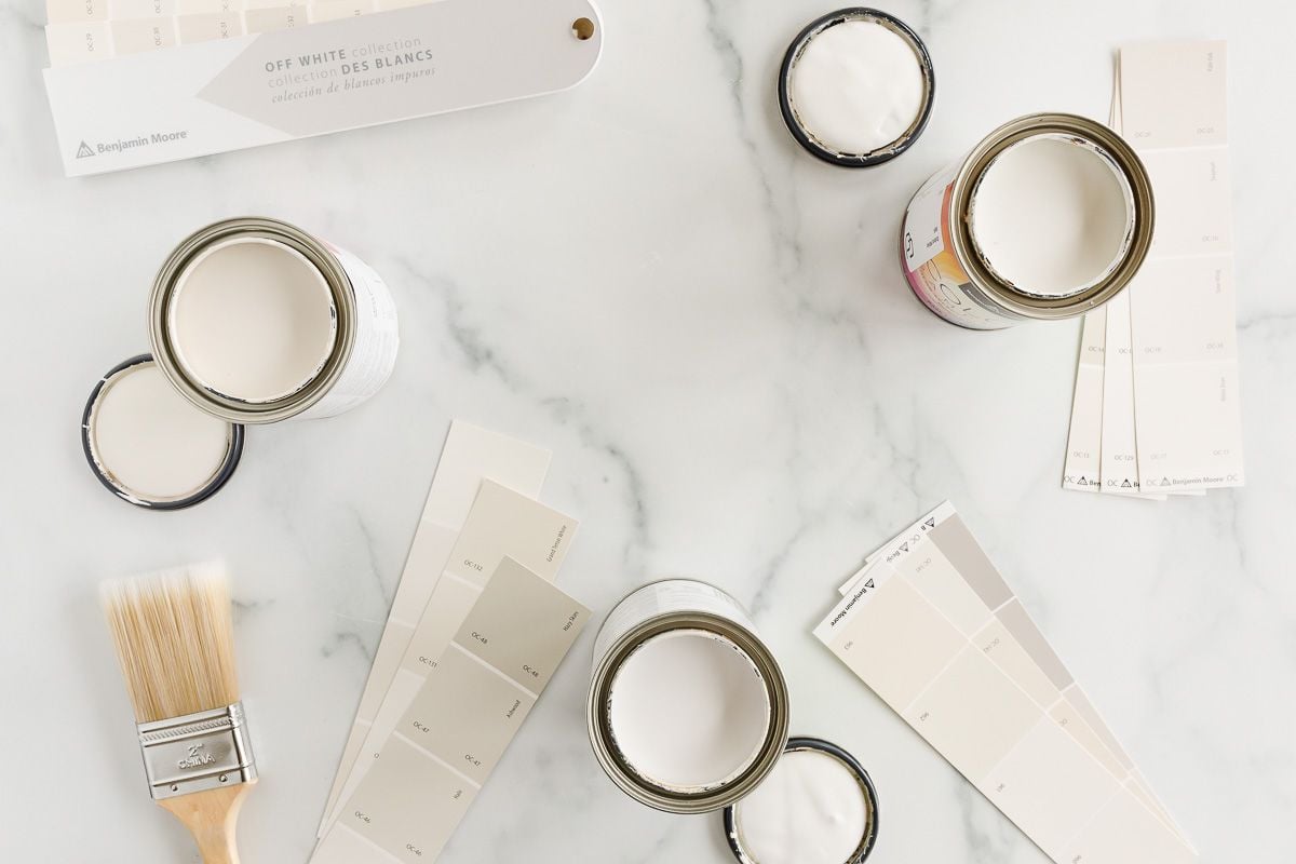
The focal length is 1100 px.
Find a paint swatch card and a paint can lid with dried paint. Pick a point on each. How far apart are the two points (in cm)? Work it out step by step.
Paint swatch card: at (1184, 267), depth ≈ 50.1 cm
Paint can lid with dried paint: at (856, 86), depth ≈ 48.6 cm
Offset across the image ≈ 17.0 cm
Depth offset = 50.1 - 48.6 = 1.5 cm
Distance = sqrt(offset across the image^2 + depth offset^2) = sqrt(17.0^2 + 1.5^2) = 17.1 cm
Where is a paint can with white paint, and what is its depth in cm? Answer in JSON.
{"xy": [1029, 226], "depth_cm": 43.7}
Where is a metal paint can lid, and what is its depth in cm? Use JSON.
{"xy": [156, 440], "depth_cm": 50.1}
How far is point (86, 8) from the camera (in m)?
0.489
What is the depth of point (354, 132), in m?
0.498
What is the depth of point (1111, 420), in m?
0.506
